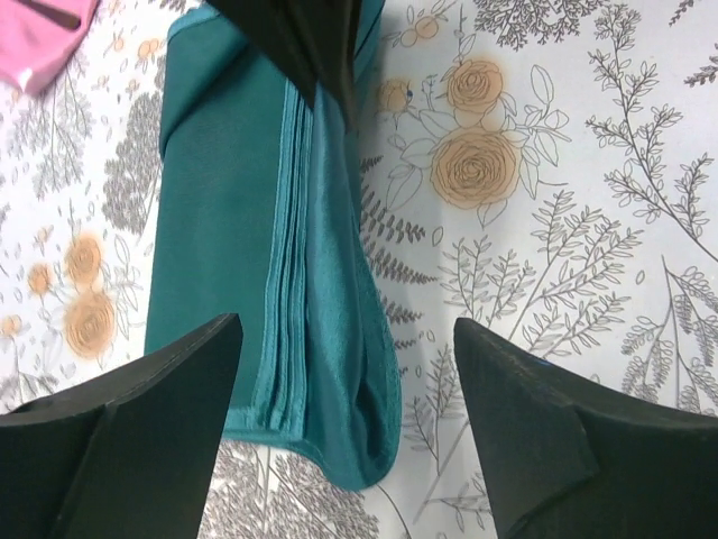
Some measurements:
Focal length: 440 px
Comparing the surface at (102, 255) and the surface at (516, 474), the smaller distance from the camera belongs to the surface at (516, 474).
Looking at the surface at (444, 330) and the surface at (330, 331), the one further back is the surface at (444, 330).
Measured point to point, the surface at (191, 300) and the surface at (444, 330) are 0.131 metres apart.
